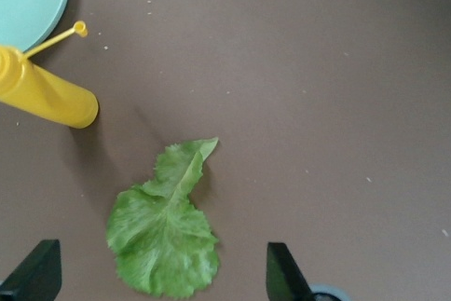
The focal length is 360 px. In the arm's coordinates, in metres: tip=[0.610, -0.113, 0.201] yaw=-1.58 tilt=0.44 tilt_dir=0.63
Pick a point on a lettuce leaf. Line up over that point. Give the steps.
Lettuce leaf: at (162, 240)
Spot straight below the gripper: (234, 225)
Offset right in the picture ≈ -0.071 m
Offset up in the picture ≈ -0.015 m
Picture right, in the arm's axes = (cos(yaw), sin(yaw)) = (cos(-1.58), sin(-1.58)) = (-0.009, -1.000)
Picture up, in the arm's axes = (-sin(yaw), cos(yaw)) = (1.000, -0.009)
Move = offset right × picture right + offset up × picture up = -0.071 × (-0.009, -1.000) + (-0.015) × (1.000, -0.009) = (-0.014, 0.071) m
Target = tip + move = (0.610, -0.113) + (-0.014, 0.071) = (0.596, -0.042) m
Distance to move = √((-0.014)² + 0.071²) = 0.072 m
Lined up before moving (within 0.02 m)? 0.072 ≥ 0.02, so no
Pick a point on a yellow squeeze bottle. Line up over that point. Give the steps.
Yellow squeeze bottle: at (0, 70)
Spot straight below the gripper: (234, 225)
Offset right in the picture ≈ -0.173 m
Offset up in the picture ≈ 0.133 m
Picture right, in the arm's axes = (cos(yaw), sin(yaw)) = (cos(-1.58), sin(-1.58)) = (-0.009, -1.000)
Picture up, in the arm's axes = (-sin(yaw), cos(yaw)) = (1.000, -0.009)
Move = offset right × picture right + offset up × picture up = -0.173 × (-0.009, -1.000) + 0.133 × (1.000, -0.009) = (0.135, 0.172) m
Target = tip + move = (0.610, -0.113) + (0.135, 0.172) = (0.745, 0.059) m
Distance to move = √(0.135² + 0.172²) = 0.219 m
Lined up before moving (within 0.02 m)? 0.219 ≥ 0.02, so no
